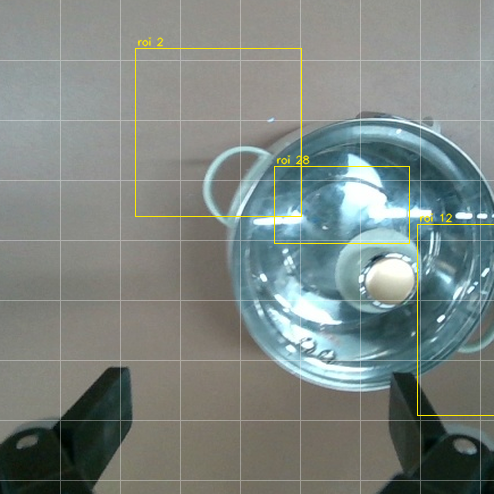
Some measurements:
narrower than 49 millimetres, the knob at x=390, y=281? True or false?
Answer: true
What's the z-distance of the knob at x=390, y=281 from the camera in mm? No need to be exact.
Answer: 323 millimetres
